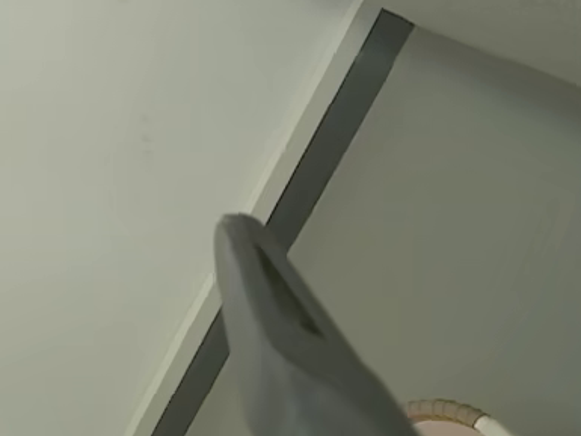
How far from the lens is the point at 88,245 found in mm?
690

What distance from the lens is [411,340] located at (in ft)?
2.119

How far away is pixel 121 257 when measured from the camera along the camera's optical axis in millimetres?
712

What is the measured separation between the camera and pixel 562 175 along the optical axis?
581 millimetres

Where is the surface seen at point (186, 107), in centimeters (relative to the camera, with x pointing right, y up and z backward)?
(-9.4, 10.1, -67.5)

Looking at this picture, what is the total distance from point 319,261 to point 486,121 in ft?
0.673

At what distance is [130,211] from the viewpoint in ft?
2.280

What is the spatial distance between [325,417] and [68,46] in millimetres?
575

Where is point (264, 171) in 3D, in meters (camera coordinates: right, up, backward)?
(-0.026, 0.046, -0.740)

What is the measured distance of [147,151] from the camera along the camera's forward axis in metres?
0.676

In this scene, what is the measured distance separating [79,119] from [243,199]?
0.623 ft

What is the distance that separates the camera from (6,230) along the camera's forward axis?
64.6 cm

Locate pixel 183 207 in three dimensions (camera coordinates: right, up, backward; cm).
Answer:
(-10.3, 1.0, -71.9)

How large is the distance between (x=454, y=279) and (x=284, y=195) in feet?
0.646

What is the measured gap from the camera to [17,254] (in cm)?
66.2

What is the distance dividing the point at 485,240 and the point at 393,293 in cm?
9.5

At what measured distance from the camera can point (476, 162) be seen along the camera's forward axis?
642mm
